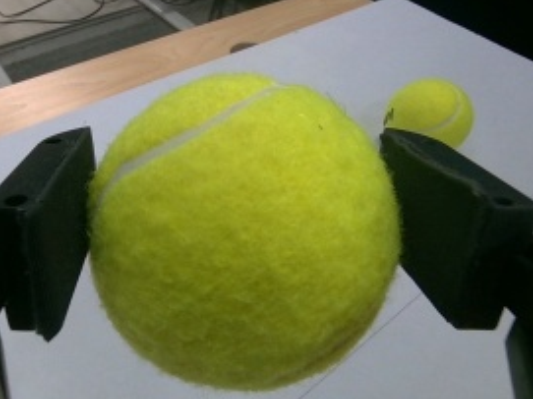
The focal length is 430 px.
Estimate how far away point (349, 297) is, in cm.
7.9
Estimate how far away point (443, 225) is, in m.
0.086
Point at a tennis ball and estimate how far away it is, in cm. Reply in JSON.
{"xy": [244, 215], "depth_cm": 7.5}
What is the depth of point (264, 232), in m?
0.075
